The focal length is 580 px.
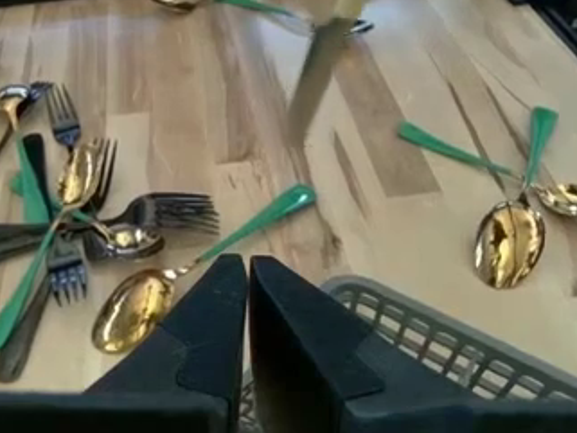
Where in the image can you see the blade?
(319, 87)

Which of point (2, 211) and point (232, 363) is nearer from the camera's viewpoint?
point (232, 363)

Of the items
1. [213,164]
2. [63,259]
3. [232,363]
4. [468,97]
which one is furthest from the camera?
[468,97]

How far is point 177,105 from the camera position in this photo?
0.570m

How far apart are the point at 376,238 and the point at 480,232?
0.254 feet

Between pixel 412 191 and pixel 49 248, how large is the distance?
0.992ft

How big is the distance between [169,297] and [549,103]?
40.8 centimetres

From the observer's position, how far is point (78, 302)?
0.416m

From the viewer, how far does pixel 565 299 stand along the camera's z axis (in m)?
0.450

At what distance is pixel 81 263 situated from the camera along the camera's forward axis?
42.9cm

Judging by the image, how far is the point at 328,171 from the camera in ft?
1.705

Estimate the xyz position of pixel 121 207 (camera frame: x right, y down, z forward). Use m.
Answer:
(-0.142, -0.007, 0.478)

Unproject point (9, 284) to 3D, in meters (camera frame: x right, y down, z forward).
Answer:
(-0.213, 0.053, 0.419)

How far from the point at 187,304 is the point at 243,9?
0.666 meters

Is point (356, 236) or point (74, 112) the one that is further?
point (74, 112)

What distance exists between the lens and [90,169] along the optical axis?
48.6 centimetres

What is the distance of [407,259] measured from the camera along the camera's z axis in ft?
1.520

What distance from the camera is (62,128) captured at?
0.528 metres
